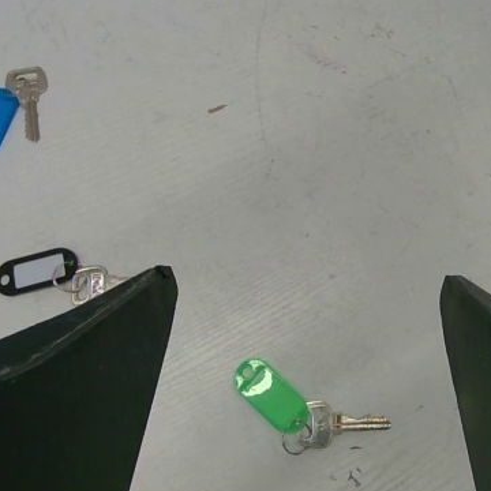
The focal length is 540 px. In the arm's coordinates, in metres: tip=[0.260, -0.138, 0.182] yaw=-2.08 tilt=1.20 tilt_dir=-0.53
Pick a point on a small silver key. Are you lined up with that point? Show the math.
Small silver key: at (27, 83)
Where the gripper would land if lowered straight down: (301, 343)
Offset right in the picture ≈ -0.182 m
Offset up in the picture ≈ 0.163 m
Picture right, in the arm's axes = (cos(yaw), sin(yaw)) = (cos(-2.08), sin(-2.08)) = (-0.487, -0.873)
Picture up, in the arm's axes = (-sin(yaw), cos(yaw)) = (0.873, -0.487)
Move = offset right * picture right + offset up * picture up = -0.182 * (-0.487, -0.873) + 0.163 * (0.873, -0.487) = (0.231, 0.080) m
New position = tip + move = (0.260, -0.138) + (0.231, 0.080) = (0.491, -0.058) m
Distance to move = sqrt(0.231^2 + 0.080^2) = 0.244 m
Lined up (within 0.02 m)? 0.244 >= 0.02, so no
